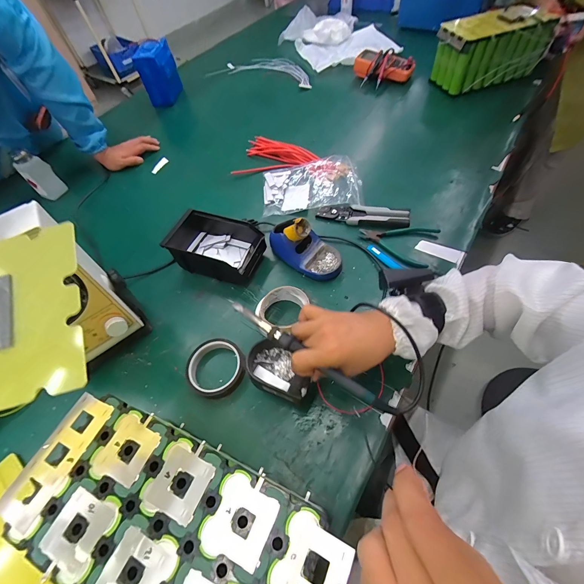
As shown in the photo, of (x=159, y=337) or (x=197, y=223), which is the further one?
(x=197, y=223)

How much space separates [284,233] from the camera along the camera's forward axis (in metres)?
0.550

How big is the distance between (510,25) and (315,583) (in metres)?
1.283

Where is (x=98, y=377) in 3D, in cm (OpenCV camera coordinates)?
(-32.1, 14.1, 50.8)

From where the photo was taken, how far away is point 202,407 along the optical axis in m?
0.466

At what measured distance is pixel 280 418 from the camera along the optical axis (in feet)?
1.463

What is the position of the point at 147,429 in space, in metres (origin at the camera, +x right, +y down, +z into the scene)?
(-0.153, 0.145, 0.324)

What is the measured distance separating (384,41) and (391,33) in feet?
0.323

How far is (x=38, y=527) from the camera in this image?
28.8 centimetres

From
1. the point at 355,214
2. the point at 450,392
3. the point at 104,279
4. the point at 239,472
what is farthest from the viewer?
the point at 450,392

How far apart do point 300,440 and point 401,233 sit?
42.9 centimetres

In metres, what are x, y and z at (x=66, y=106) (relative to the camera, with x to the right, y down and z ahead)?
(-0.519, -0.428, 0.692)

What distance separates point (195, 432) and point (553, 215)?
69.97 inches

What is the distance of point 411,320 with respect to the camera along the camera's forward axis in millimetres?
364

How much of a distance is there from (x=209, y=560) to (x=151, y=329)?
0.378m

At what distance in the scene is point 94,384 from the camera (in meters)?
0.502

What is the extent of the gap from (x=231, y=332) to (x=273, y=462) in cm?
21.4

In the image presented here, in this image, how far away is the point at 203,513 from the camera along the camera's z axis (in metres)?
0.278

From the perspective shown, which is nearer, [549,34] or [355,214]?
[355,214]

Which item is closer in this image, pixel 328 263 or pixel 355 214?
pixel 328 263

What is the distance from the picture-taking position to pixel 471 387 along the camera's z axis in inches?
43.06

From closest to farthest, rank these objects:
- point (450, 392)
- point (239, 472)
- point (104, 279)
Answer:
point (239, 472)
point (104, 279)
point (450, 392)

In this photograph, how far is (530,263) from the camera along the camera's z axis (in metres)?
0.385
